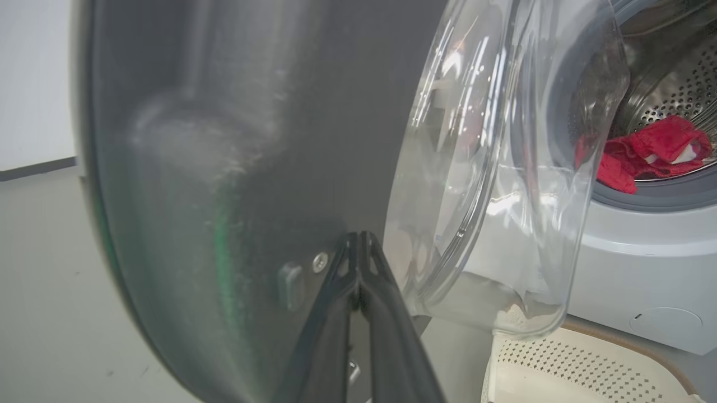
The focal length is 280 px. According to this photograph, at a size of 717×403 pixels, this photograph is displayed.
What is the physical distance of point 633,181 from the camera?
16.82 inches

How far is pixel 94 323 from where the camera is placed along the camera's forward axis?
525mm

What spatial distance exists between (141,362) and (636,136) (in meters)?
0.937

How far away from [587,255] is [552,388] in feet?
0.750

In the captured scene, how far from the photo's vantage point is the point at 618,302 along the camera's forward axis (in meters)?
0.468

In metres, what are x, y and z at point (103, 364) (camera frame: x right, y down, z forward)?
(-0.459, 0.308, 0.470)

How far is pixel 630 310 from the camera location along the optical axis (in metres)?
0.465

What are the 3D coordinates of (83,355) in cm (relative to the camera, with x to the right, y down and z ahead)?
(-50.3, 29.7, 47.2)

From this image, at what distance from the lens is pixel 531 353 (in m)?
0.435

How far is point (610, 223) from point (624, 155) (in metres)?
0.119

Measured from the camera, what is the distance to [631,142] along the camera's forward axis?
1.417 ft

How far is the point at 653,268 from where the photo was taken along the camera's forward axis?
16.31 inches

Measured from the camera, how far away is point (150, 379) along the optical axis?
18.21 inches

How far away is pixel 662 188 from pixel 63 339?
108.6 centimetres

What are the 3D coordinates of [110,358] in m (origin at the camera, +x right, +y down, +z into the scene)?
(-0.456, 0.303, 0.480)

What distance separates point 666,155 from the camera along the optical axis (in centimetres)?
40.8
